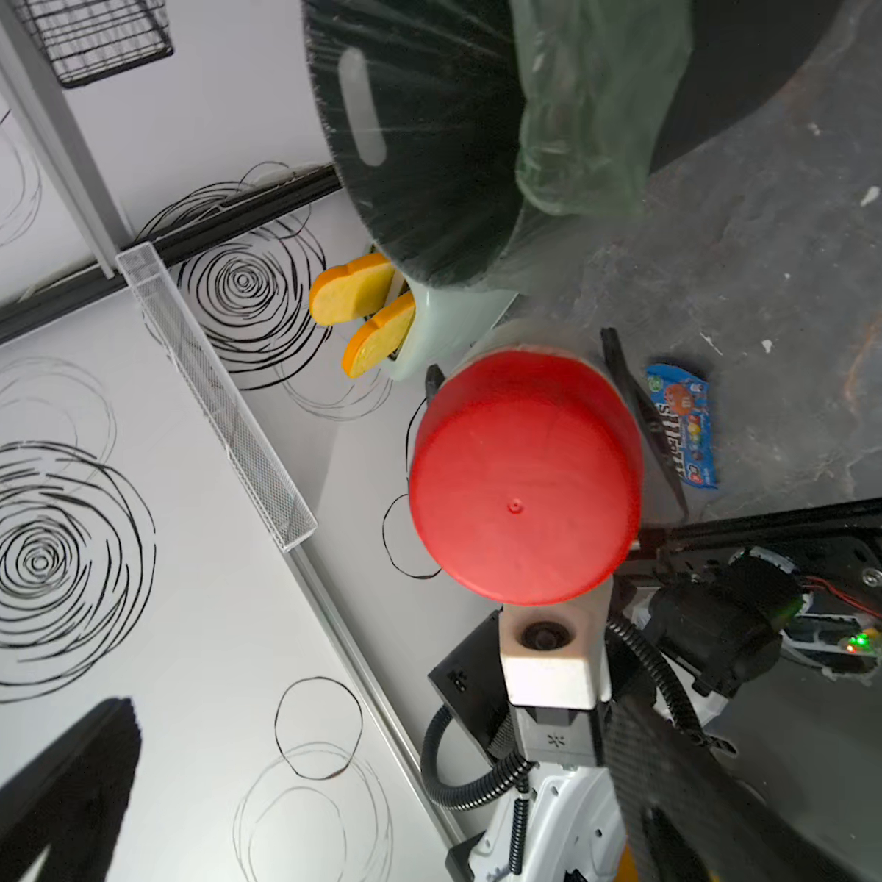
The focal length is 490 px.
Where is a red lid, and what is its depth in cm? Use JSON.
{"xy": [525, 470], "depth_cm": 12.9}
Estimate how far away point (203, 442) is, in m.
0.739
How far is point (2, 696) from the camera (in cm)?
62.0
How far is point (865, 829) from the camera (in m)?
0.547
